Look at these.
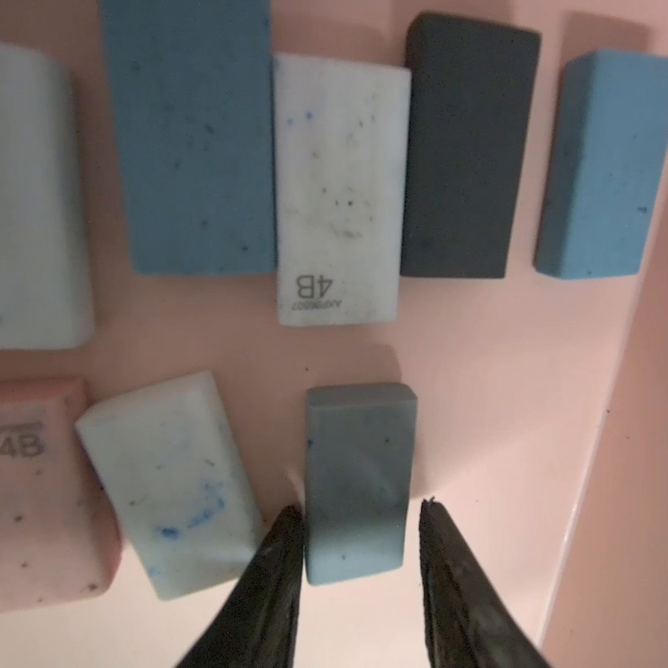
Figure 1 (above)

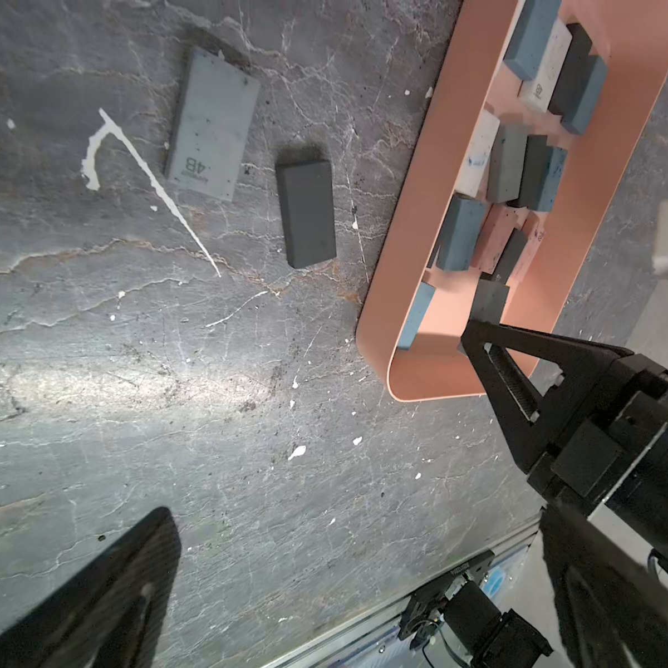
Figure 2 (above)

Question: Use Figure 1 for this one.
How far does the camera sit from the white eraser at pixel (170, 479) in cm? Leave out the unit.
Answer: 7.6

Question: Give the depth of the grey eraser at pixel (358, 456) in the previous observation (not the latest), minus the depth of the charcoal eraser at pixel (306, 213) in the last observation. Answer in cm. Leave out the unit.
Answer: -9.7

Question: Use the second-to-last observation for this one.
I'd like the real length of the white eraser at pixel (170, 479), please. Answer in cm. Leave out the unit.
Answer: 4.5

